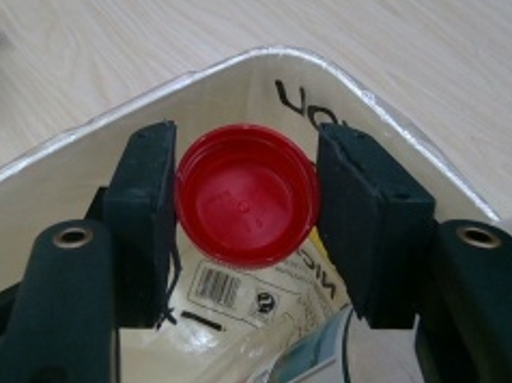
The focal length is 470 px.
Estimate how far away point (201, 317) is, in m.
0.252
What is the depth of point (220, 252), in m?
0.091
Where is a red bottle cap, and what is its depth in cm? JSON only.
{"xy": [246, 194], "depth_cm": 9.7}
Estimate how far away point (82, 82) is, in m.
0.348
